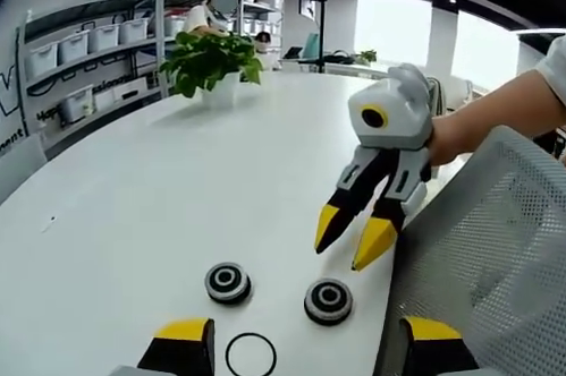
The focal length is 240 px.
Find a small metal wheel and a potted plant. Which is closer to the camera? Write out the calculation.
Small metal wheel: pixel (328, 299), depth ≈ 20.3 cm
Potted plant: pixel (210, 63), depth ≈ 59.8 cm
Depths: 20.3 < 59.8
Closer: small metal wheel
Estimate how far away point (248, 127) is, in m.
0.57
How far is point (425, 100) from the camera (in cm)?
19.7
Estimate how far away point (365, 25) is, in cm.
385.5
